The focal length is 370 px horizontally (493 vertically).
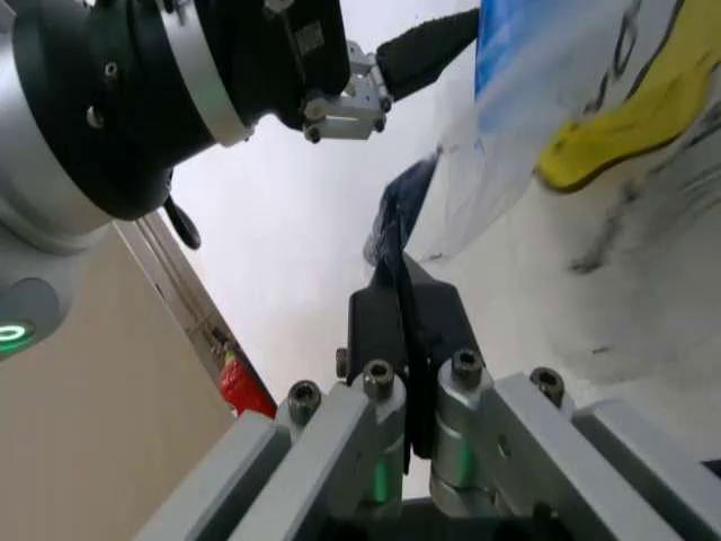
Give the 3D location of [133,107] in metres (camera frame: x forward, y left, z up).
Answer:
(0.134, 0.083, 0.046)

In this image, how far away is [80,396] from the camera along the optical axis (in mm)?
1585

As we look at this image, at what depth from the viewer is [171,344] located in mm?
1967

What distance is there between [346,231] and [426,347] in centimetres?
46.7

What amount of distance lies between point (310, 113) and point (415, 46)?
6.6 cm

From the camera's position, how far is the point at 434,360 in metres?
0.10

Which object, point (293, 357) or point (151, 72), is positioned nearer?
point (151, 72)

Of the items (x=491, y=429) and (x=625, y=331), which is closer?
(x=491, y=429)

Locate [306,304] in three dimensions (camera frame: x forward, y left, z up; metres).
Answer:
(0.671, 0.091, -0.042)

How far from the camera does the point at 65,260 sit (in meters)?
0.16

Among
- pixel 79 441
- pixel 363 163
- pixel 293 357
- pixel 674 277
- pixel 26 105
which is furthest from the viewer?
pixel 79 441

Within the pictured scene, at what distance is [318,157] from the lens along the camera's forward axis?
21.13 inches

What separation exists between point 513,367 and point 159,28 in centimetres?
48.4

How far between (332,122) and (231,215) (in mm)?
554

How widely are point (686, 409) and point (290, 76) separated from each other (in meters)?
0.49

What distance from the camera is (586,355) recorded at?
15.92 inches

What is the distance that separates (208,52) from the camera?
0.429 ft

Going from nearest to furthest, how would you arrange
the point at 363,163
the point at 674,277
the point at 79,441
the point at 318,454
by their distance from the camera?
the point at 318,454
the point at 674,277
the point at 363,163
the point at 79,441

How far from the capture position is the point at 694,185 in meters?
0.32

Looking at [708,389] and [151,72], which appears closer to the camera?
[151,72]

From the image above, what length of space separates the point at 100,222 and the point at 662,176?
1.372 ft

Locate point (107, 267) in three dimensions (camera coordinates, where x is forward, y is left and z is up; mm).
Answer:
(1801, 1240, 25)

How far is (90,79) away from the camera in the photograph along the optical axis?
0.426 feet
